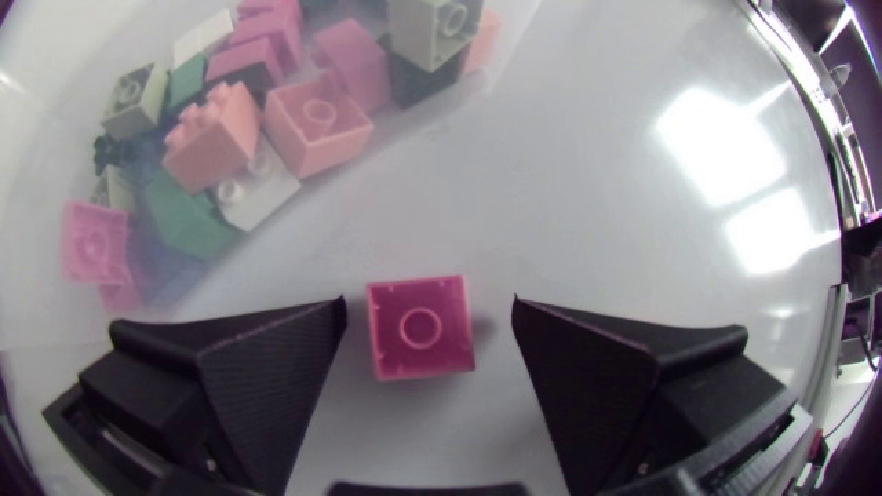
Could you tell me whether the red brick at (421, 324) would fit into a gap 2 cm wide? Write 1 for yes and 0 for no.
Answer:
0
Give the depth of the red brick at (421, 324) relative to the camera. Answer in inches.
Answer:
Looks like 3.8 in.
